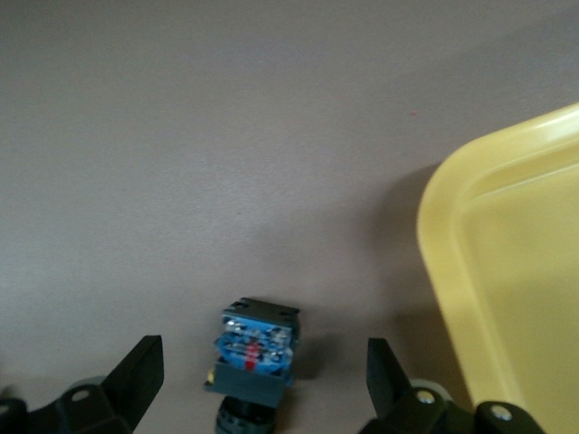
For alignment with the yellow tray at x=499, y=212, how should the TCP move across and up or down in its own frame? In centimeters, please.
Right by 11.0 centimeters and up by 6.2 centimeters
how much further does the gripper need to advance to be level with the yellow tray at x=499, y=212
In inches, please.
0.3 inches
